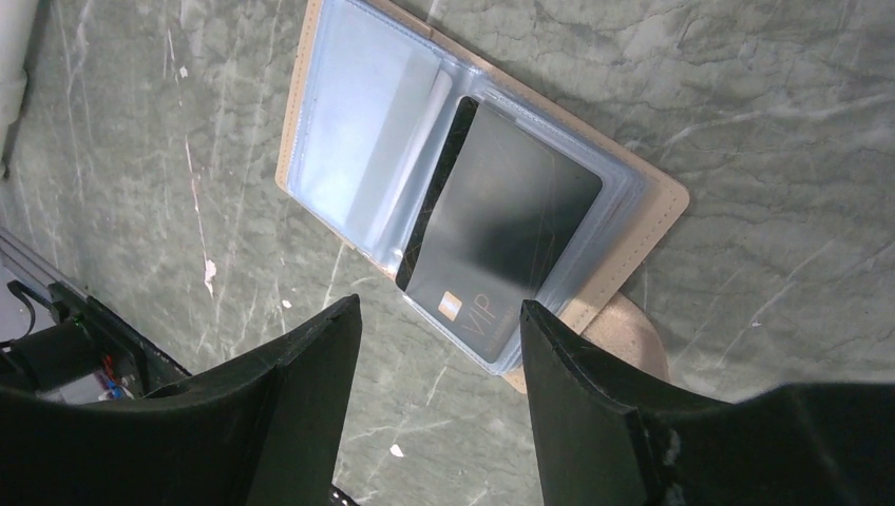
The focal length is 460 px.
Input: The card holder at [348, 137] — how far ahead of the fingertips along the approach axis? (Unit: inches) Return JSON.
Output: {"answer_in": 2.9}
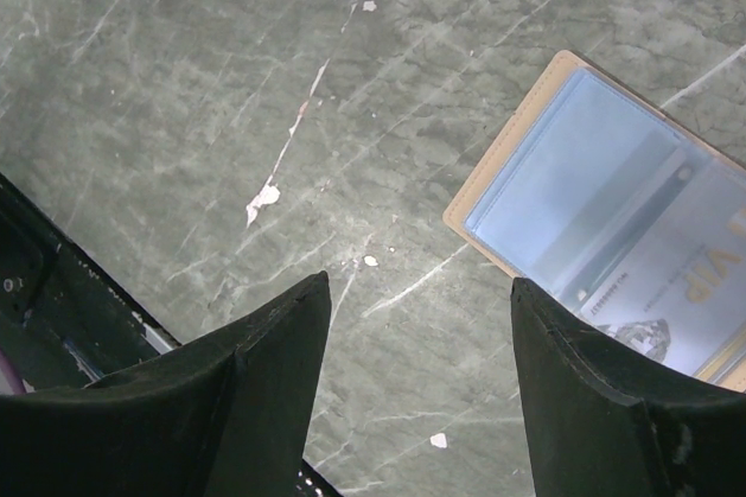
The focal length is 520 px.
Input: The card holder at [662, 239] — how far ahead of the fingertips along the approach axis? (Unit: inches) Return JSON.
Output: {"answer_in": 2.4}
